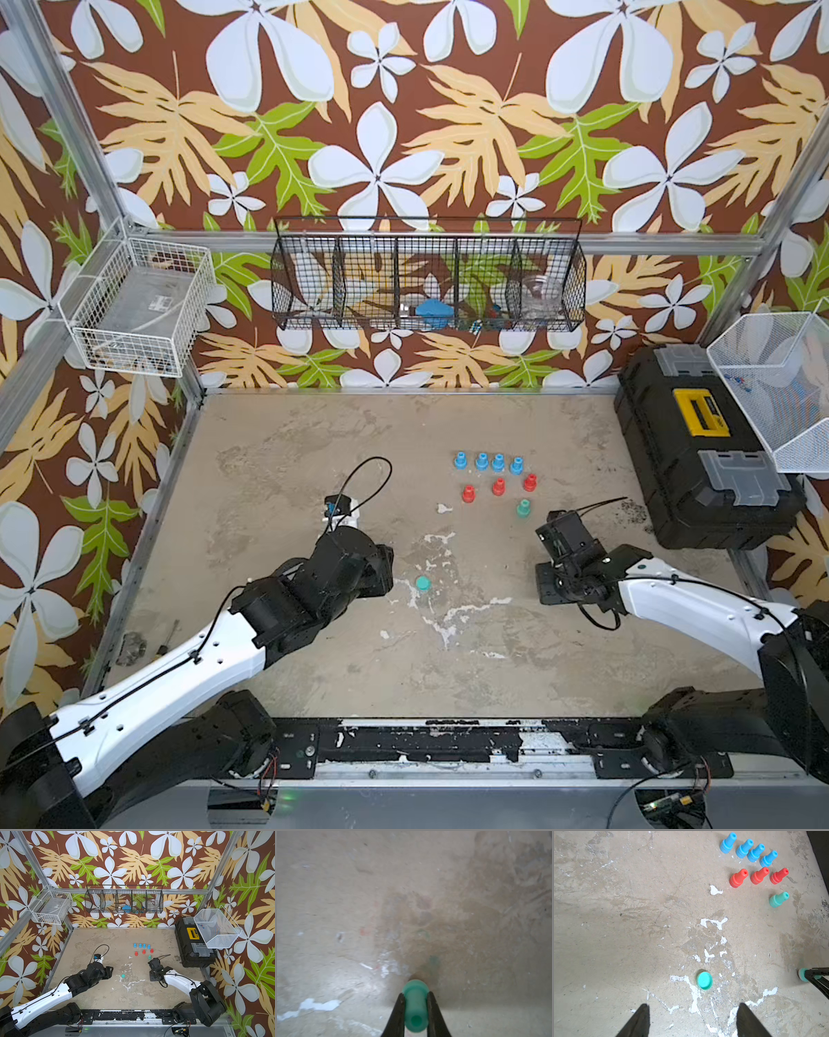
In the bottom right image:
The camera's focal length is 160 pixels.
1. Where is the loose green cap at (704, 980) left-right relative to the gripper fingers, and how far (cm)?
right: 1.6 centimeters
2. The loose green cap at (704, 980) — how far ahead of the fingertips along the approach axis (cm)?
approximately 12.5 centimeters
